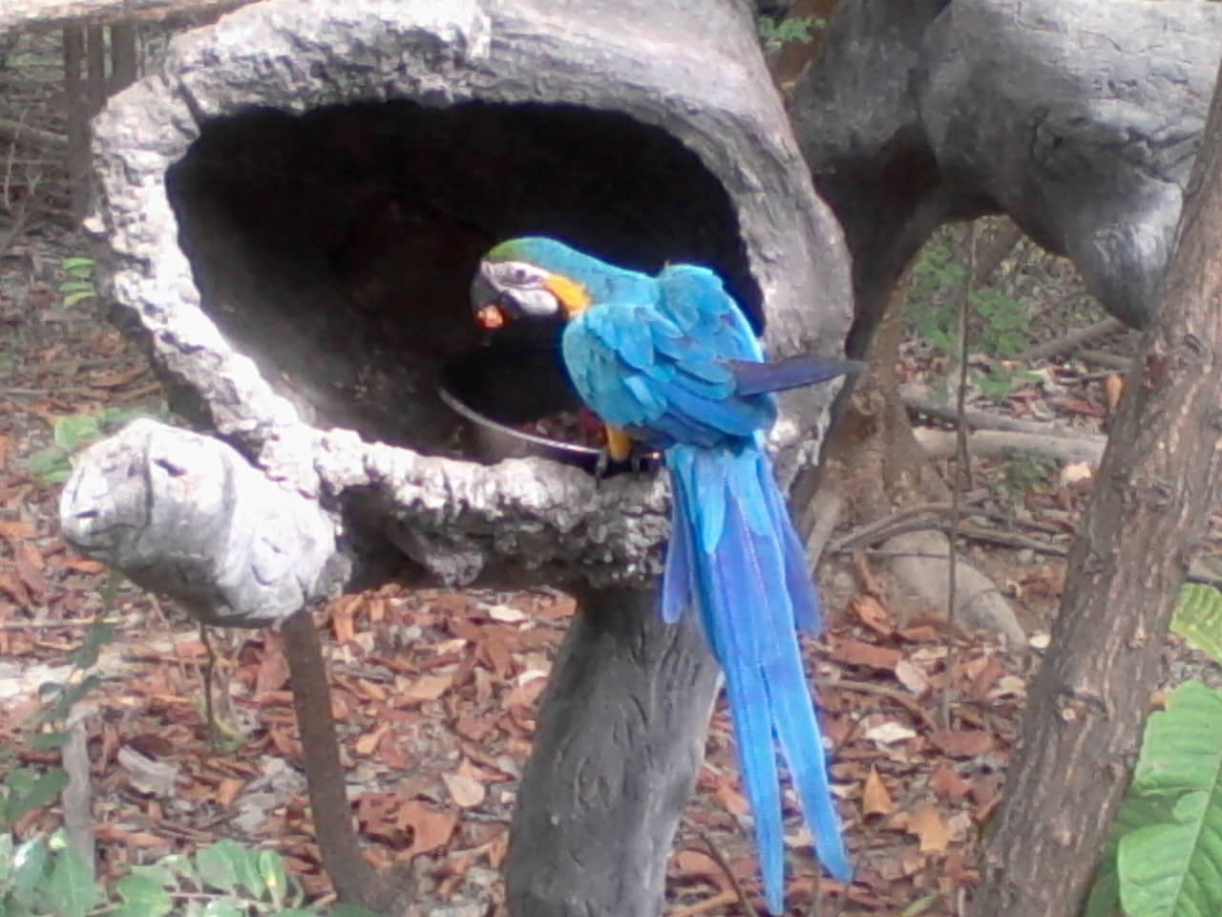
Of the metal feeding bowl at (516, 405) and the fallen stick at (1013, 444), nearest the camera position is the metal feeding bowl.
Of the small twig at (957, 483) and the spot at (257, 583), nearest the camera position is the spot at (257, 583).
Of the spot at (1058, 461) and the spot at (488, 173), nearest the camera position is the spot at (488, 173).
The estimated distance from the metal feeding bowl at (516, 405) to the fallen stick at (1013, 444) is 164 cm.
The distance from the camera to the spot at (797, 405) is 242 cm.
